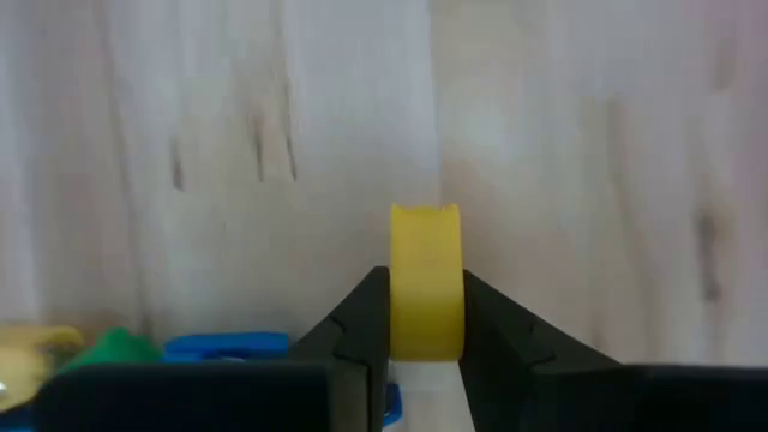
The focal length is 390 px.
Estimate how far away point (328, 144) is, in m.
0.120
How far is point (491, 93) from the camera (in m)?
0.118
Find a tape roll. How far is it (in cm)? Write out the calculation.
Pixel: (425, 252)
Opposite edges: (427, 208), (427, 360)
Apparent size = 360 − 208 = 152 px
Real size ≈ 3.5 cm
Depth = focal length × real size ÷ apparent size = 390 × 3.5 ÷ 152 = 9.0 cm
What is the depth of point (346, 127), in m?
0.120
